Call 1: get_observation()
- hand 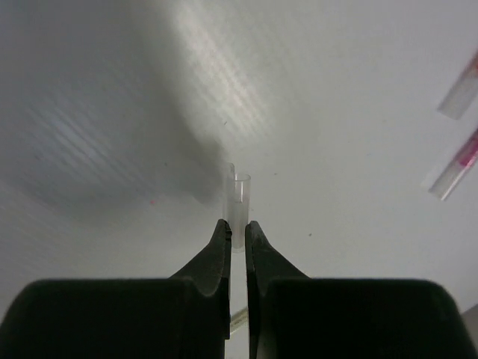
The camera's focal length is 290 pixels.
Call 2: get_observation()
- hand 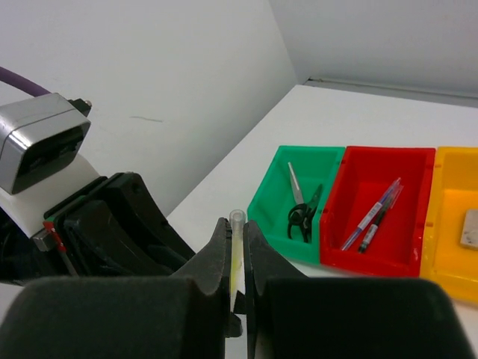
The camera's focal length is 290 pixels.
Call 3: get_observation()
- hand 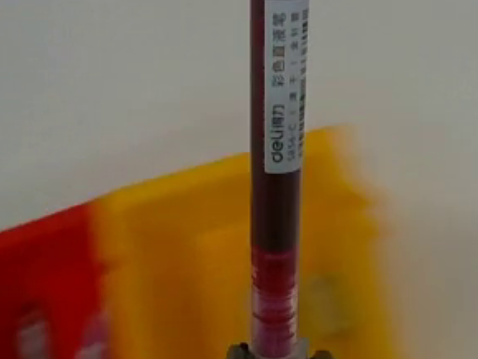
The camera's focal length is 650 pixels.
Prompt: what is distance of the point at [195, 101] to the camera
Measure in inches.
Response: 15.3

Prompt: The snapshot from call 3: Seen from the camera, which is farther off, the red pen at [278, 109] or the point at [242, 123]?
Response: point at [242, 123]

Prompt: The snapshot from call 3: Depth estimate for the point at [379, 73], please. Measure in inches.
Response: 13.7

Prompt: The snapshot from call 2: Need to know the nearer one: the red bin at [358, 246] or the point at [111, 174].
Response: red bin at [358, 246]

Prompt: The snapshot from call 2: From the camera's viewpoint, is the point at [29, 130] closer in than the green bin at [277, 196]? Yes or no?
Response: yes

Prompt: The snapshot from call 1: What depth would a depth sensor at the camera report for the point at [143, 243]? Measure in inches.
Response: 6.9

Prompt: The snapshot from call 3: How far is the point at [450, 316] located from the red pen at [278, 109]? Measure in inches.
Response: 9.4

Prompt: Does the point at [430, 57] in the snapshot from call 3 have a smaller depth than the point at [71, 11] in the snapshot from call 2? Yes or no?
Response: yes

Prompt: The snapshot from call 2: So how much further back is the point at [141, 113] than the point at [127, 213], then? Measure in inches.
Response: 17.6

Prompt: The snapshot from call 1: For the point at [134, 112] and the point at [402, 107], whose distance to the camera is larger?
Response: point at [402, 107]

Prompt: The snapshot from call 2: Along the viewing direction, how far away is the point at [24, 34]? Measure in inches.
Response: 18.5

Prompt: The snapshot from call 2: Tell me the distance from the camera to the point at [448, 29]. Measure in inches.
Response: 19.3

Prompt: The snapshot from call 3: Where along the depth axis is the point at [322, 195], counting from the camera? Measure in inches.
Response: 13.4

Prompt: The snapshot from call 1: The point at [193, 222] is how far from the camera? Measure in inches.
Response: 7.0

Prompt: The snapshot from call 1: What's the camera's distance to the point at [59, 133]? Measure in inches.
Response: 5.2

